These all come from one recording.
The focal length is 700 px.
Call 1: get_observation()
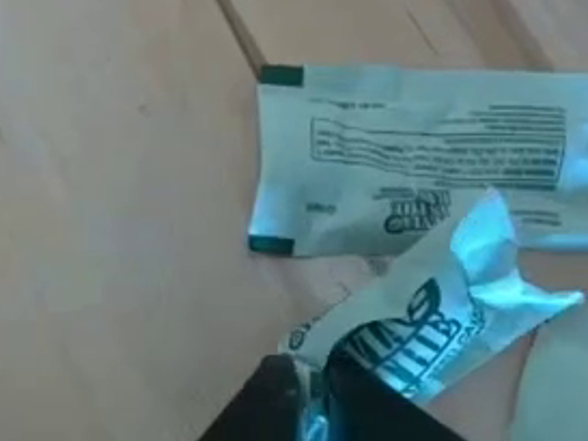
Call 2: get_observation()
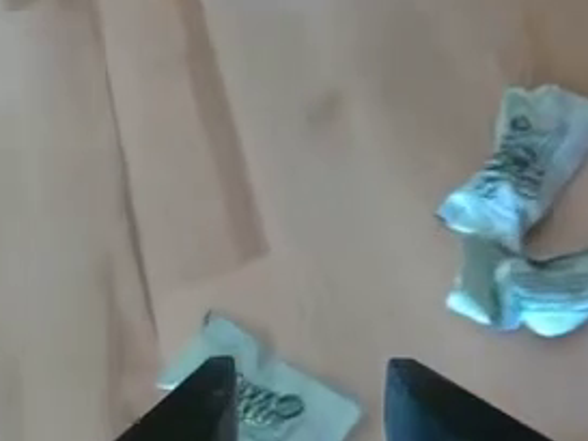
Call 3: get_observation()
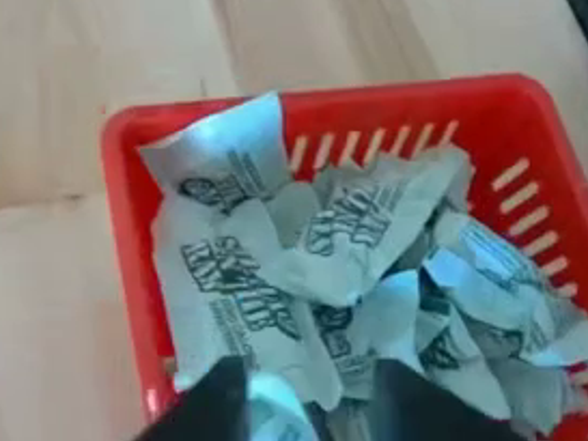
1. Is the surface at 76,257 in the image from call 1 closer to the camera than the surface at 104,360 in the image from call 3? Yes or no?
Yes.
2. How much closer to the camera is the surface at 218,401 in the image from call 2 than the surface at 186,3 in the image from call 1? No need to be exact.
4 centimetres.
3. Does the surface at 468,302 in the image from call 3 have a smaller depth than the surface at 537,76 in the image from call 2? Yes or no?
Yes.
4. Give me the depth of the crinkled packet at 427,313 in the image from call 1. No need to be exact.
10 centimetres.
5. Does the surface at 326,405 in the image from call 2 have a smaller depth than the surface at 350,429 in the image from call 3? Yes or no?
No.
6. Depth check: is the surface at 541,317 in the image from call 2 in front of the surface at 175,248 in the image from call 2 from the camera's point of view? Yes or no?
Yes.
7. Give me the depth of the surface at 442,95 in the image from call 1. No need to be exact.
12 centimetres.
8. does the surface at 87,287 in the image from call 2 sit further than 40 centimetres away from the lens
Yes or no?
No.
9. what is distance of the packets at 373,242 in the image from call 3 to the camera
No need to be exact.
16 centimetres.
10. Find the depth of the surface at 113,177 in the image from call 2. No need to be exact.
26 centimetres.
